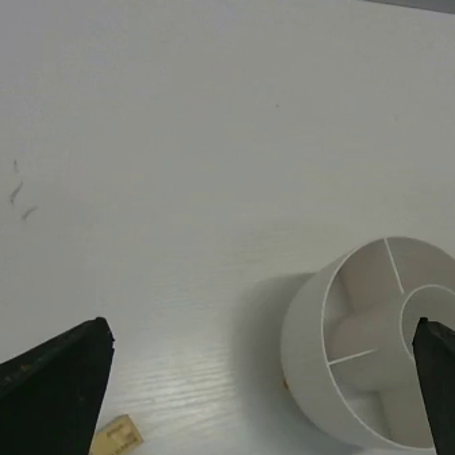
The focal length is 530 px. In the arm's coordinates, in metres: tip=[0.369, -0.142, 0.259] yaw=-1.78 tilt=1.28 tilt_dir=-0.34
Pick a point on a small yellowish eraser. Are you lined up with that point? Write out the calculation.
Small yellowish eraser: at (119, 436)
Going straight down, the gripper lands at: (135, 419)
Error right in the picture ≈ -0.009 m
Error up in the picture ≈ -0.011 m
Picture right, in the arm's axes = (cos(yaw), sin(yaw)) = (cos(-1.78), sin(-1.78)) = (-0.208, -0.978)
Picture up, in the arm's axes = (-sin(yaw), cos(yaw)) = (0.978, -0.208)
Move = error right * picture right + error up * picture up = -0.009 * (-0.208, -0.978) + (-0.011) * (0.978, -0.208) = (-0.009, 0.011) m
New position = tip + move = (0.369, -0.142) + (-0.009, 0.011) = (0.360, -0.131) m
Distance to move = sqrt((-0.009)^2 + 0.011^2) = 0.014 m
Lined up (within 0.02 m)? 0.014 < 0.02, so yes
